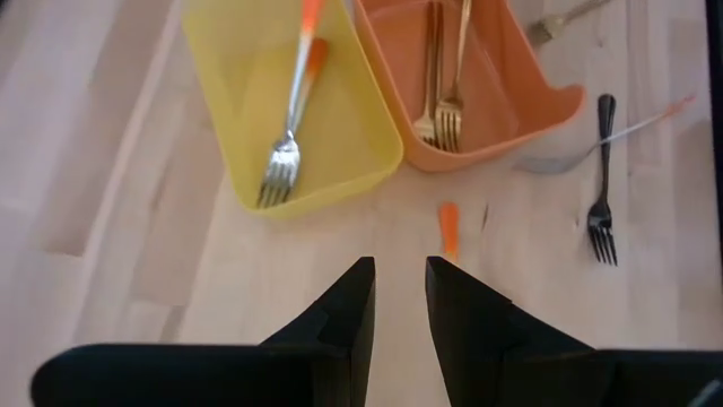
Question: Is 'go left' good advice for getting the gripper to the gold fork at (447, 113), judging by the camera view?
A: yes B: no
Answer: B

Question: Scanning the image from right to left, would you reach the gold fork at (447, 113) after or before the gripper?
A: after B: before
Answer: B

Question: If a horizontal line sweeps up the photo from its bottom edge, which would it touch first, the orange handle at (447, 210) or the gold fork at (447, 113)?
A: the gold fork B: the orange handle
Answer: B

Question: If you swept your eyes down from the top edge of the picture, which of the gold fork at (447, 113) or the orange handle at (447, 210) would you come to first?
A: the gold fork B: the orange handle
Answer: A

